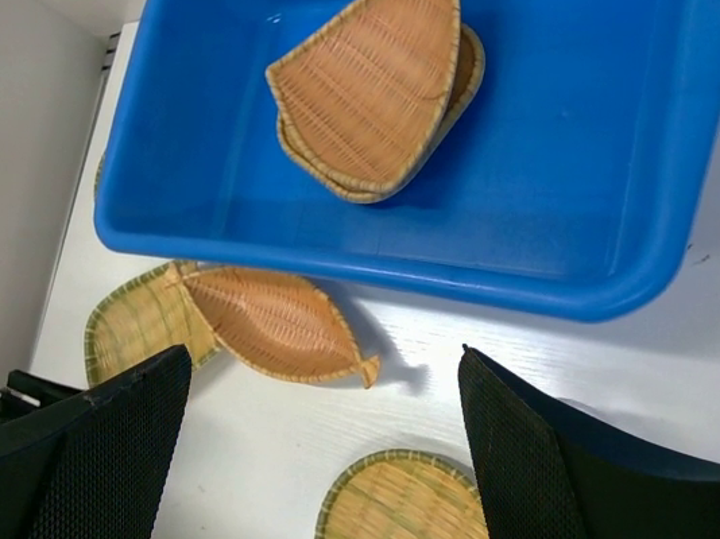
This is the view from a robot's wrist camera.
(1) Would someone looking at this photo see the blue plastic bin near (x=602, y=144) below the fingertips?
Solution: Nope.
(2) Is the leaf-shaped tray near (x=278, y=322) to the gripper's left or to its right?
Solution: The leaf-shaped tray near (x=278, y=322)? left.
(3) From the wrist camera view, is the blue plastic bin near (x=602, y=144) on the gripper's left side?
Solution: Nope.
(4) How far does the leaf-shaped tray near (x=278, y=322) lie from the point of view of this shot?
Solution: That's 56.3 centimetres.
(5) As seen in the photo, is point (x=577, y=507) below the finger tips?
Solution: Yep.
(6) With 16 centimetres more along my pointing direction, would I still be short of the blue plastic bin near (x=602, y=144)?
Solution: Yep.
